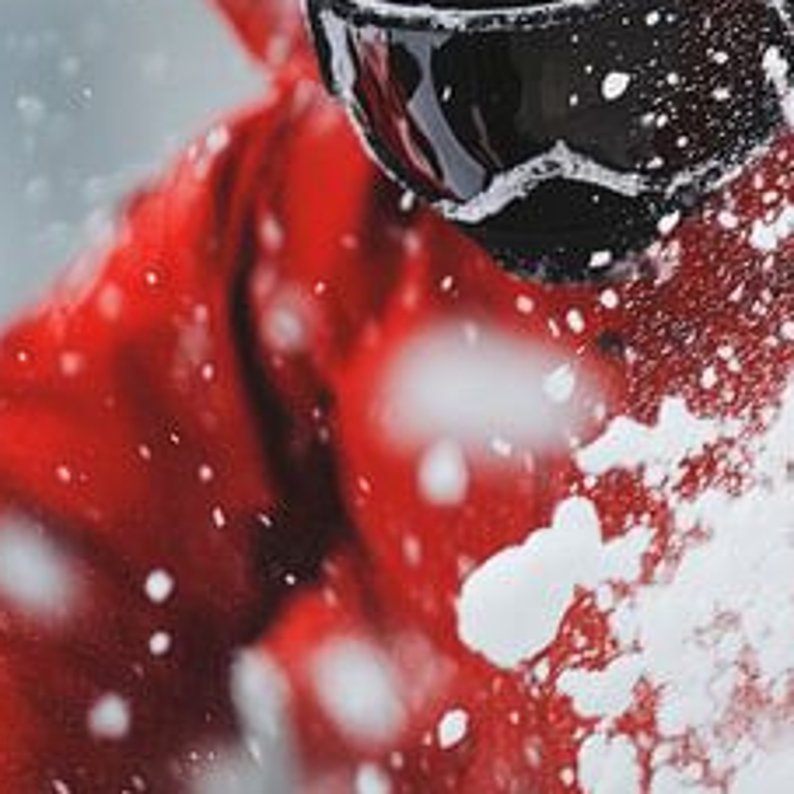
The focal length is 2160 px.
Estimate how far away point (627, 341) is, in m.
0.952
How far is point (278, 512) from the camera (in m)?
1.010
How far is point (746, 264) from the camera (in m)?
0.961
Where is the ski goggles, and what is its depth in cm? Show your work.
Position in the image: (564, 82)
Opposite edges: (337, 96), (785, 68)
Span in the image = √((785 - 337)² + (96 - 68)²) = 449 px
True span ≈ 16.5 cm
Depth = focal length × true span / span in the image = 2160 × 16.5 / 449 = 79.4 cm
